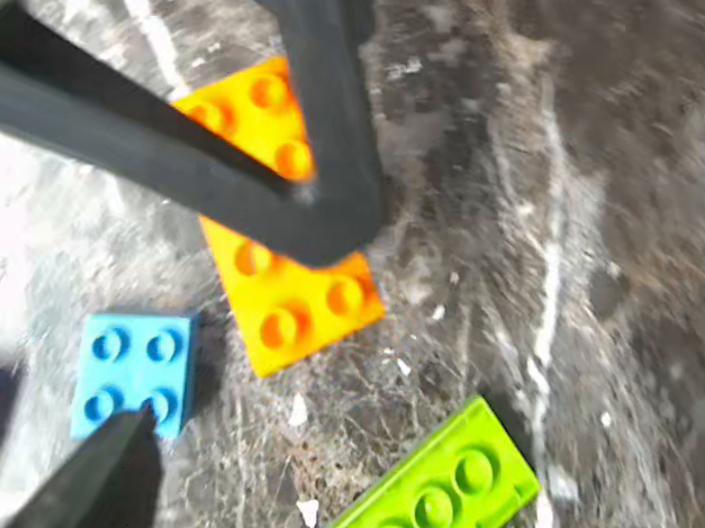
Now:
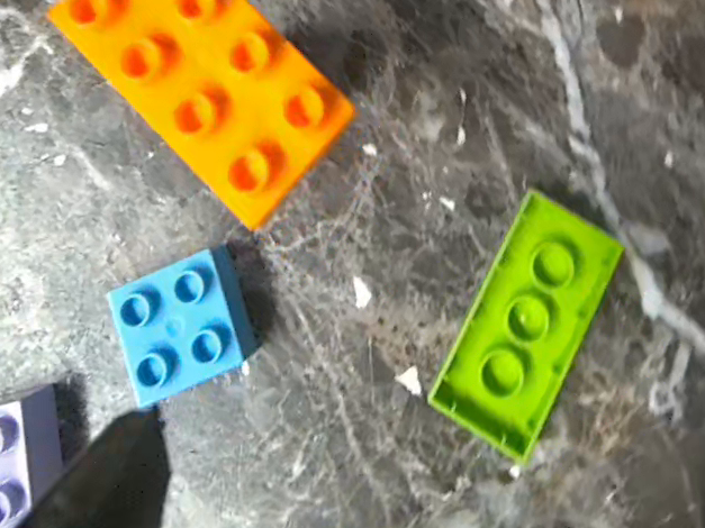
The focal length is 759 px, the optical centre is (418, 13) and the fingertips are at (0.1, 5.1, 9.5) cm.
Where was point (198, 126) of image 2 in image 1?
[251, 271]
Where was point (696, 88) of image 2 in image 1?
[654, 367]
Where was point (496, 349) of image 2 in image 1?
[395, 524]
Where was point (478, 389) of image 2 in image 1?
out of view
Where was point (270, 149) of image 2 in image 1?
[300, 314]
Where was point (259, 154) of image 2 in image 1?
[290, 315]
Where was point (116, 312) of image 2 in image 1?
[88, 338]
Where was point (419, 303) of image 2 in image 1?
[344, 446]
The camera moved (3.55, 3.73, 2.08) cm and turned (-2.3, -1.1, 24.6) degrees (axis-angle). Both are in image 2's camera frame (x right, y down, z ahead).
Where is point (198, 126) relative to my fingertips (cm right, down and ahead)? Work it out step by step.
Same point in image 1: (251, 271)
Lens distortion: small
With the camera's turn undone = (251, 271) rotated by (2.3, 1.1, -24.6) degrees = (382, 280)
Shift in x = 382 - 198 = 184 px
Pixels from centre = 382 - 418 = -36 px
Depth = (focal length × move right - pixels from centre × move ahead) / shift = (759 × 3.55 - (-36) × 2.08) / 184 = (2694.45 - (-74.88)) / 184 = 2769.33 / 184 = 15.1 cm
Right of the camera = (x - centre x) × depth / focal length = (198 - 418) × 15.1 / 759 = -4.4 cm
Down from the camera = (y - centre y) × depth / focal length = (126 - 13) × 15.1 / 759 = 2.2 cm
From the fingertips = (right, down, depth) - fingertips = (-4.4, 2.2, 15.1) - (0.1, 5.1, 9.5) = (-4.5, -2.9, 5.6) cm
Between the fingers? no
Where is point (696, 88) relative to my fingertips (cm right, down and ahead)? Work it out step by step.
Same point in image 1: (654, 367)
Lens distortion: small, but non-square pixels can throw off triangulation
Depth by eye ≈ 24.8 cm
Right of the camera ≈ 9.1 cm
Down from the camera ≈ 2.3 cm
From the fingertips = (right, down, depth) - fingertips = (9.1, 2.3, 24.8) - (0.1, 5.1, 9.5) = (9.0, -2.8, 15.3) cm
Between the fingers? no
